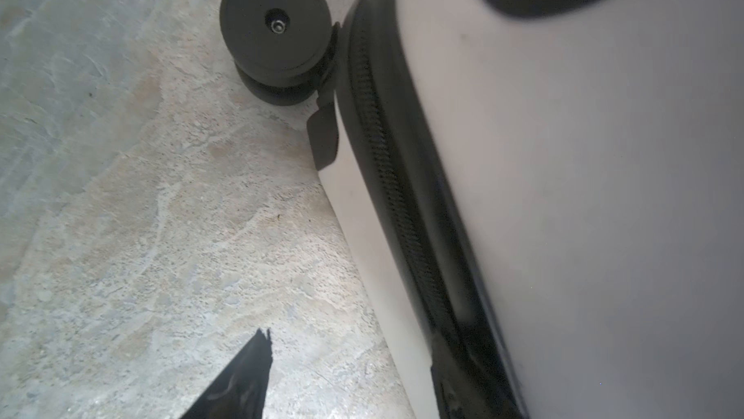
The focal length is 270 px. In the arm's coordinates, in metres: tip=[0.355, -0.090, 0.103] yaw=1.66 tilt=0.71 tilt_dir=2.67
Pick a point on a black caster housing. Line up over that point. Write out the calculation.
Black caster housing: pixel (280, 34)
Spot straight below the gripper: (289, 289)
Gap right in the image ≈ -0.020 m
Gap up in the image ≈ 0.129 m
Image right, in the arm's axes = (cos(yaw), sin(yaw)) = (cos(1.66), sin(1.66)) = (-0.089, 0.996)
Image up, in the arm's axes = (-sin(yaw), cos(yaw)) = (-0.996, -0.089)
Move = gap right × image right + gap up × image up = -0.020 × (-0.089, 0.996) + 0.129 × (-0.996, -0.089) = (-0.127, -0.031) m
New position = tip + move = (0.355, -0.090) + (-0.127, -0.031) = (0.228, -0.121) m
Length of the move = √((-0.127)² + (-0.031)²) = 0.131 m
Lined up to begin with (within 0.02 m)? 0.131 ≥ 0.02, so no
